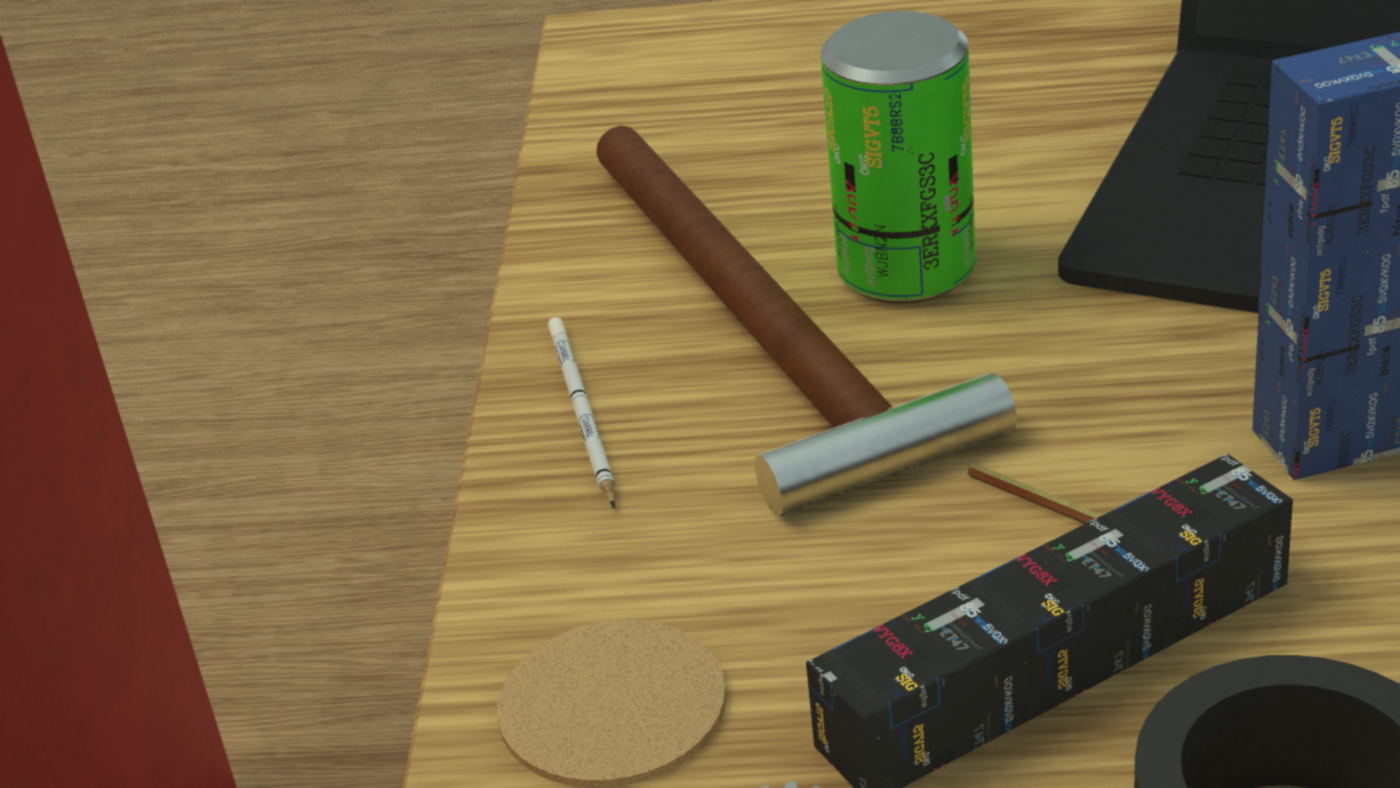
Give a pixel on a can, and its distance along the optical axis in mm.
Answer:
(900, 155), 991 mm

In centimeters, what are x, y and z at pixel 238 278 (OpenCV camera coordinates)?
(-49.2, -12.3, 237.4)

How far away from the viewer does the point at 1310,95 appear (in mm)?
812

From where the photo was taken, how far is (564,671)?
853mm

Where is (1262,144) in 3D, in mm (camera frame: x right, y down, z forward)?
(279, -124, 1102)

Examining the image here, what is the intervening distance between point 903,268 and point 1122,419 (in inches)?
5.23

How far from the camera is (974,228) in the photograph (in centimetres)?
104.6

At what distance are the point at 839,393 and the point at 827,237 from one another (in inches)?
6.54

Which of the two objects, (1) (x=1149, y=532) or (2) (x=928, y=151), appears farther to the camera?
(2) (x=928, y=151)

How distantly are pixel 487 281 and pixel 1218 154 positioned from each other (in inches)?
51.63

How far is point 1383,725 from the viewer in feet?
2.41

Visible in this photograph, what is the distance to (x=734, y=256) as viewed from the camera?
1042mm

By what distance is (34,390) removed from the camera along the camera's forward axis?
1.38 m

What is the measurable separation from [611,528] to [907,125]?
22.3 centimetres

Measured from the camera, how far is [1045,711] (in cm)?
81.4

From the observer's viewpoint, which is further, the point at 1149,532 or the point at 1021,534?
the point at 1021,534

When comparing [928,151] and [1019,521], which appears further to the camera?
[928,151]

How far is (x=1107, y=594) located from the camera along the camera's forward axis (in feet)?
2.62
